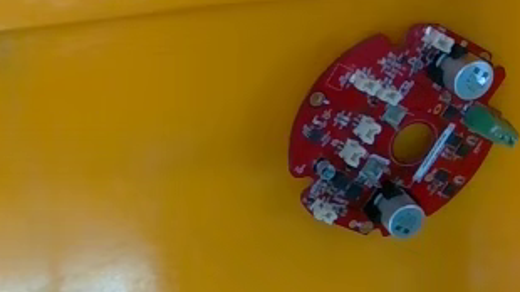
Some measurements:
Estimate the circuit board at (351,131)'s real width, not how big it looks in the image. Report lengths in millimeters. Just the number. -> 92
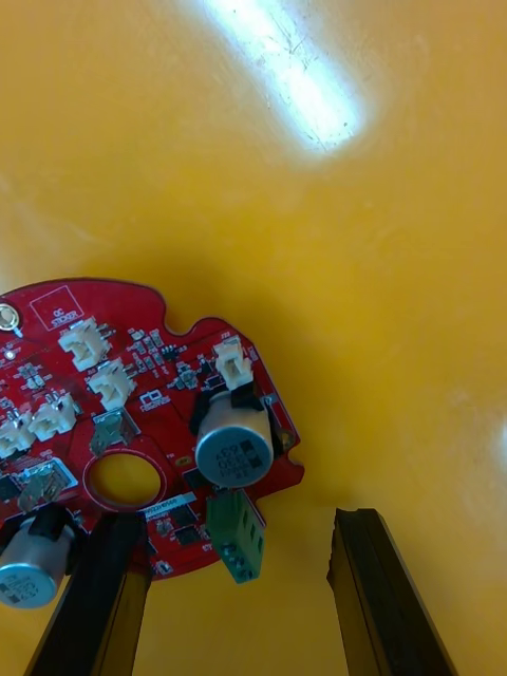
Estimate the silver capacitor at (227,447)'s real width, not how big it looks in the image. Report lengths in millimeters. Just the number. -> 16
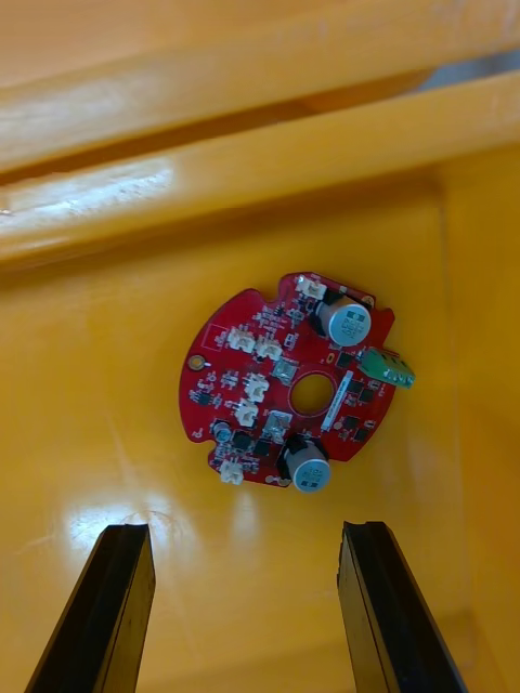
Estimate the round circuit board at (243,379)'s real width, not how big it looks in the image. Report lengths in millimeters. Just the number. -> 92
